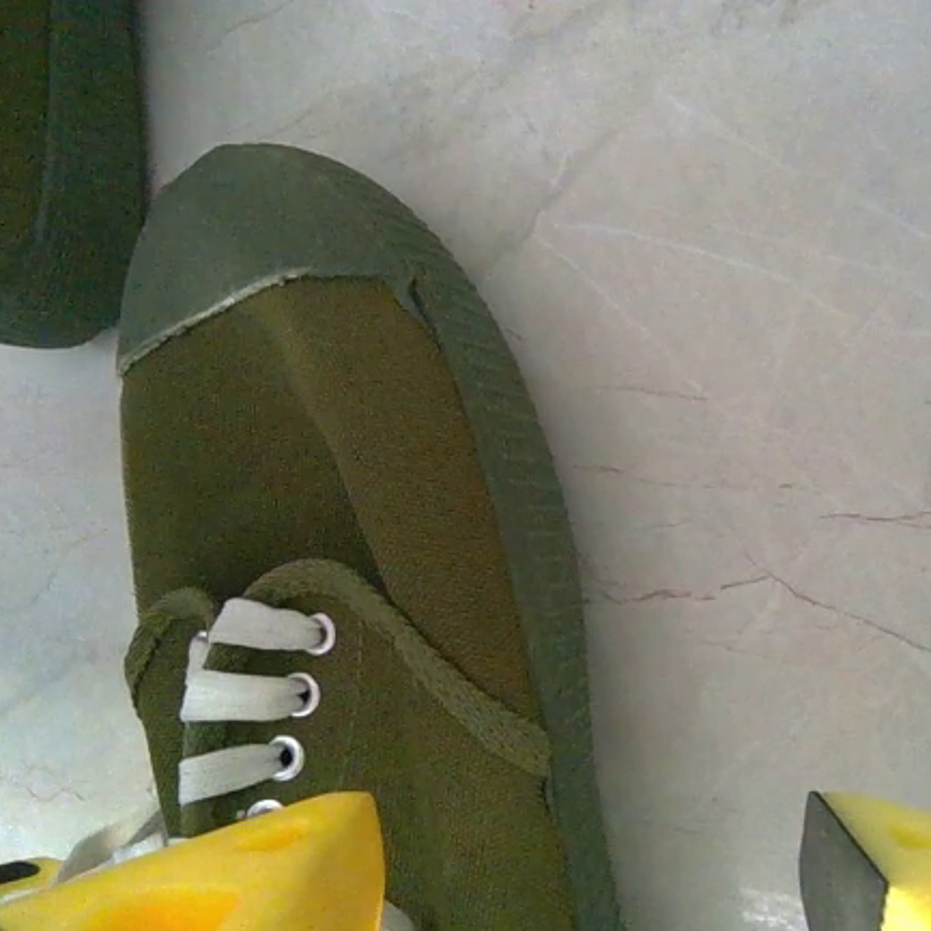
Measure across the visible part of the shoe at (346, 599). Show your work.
True size ≈ 9.2 cm
Opposite edges: (138, 629), (574, 567)
Apparent size = √((574 - 138)² + (629 - 567)²) = 440 px
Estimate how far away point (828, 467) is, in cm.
15.4
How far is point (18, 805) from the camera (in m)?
0.293
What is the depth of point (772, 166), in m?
0.157
